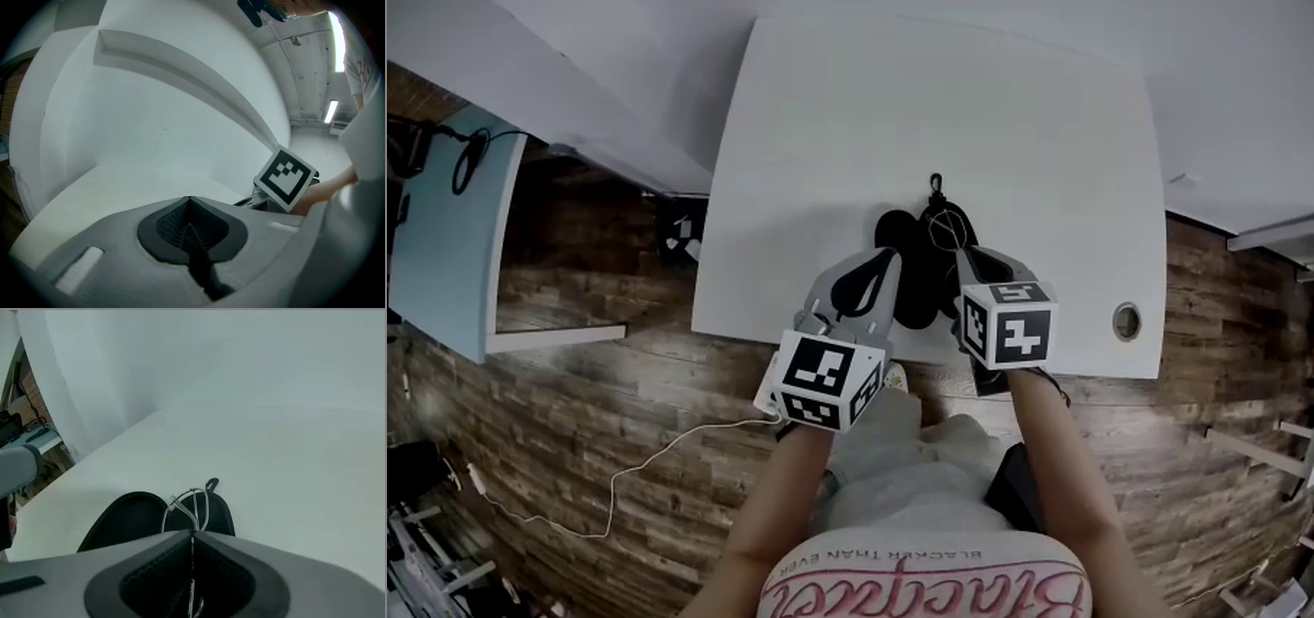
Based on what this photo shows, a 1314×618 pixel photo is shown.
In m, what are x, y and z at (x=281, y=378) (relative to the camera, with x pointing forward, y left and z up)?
(0.369, -0.236, 0.224)

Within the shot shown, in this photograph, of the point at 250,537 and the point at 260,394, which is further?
the point at 260,394

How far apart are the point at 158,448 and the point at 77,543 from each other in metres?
0.241

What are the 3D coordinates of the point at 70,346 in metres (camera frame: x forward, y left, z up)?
(0.452, 0.465, 0.430)

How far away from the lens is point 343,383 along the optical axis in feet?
0.971

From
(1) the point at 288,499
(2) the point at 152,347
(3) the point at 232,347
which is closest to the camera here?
(1) the point at 288,499

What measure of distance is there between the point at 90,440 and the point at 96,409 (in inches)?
5.16

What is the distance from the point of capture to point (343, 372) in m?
0.281

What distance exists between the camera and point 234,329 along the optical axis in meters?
0.341

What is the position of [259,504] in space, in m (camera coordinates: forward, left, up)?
(0.196, -0.084, -0.052)

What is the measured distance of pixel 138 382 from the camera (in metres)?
0.587

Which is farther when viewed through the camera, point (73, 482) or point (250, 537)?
point (73, 482)

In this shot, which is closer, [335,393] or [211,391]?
[335,393]

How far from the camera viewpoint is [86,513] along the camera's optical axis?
241 millimetres

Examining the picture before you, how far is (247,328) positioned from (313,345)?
169 millimetres

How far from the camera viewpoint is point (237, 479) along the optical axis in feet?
0.788

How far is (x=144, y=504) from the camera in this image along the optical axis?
0.198 meters

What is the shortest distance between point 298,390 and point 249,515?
0.378 m

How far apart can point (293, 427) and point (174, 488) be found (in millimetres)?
283

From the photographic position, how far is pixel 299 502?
182 millimetres

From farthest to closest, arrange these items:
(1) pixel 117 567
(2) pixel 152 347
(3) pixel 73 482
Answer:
(2) pixel 152 347
(3) pixel 73 482
(1) pixel 117 567

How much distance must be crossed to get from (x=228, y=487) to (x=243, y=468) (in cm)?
4.6

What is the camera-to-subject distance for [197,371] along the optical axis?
46.3 centimetres
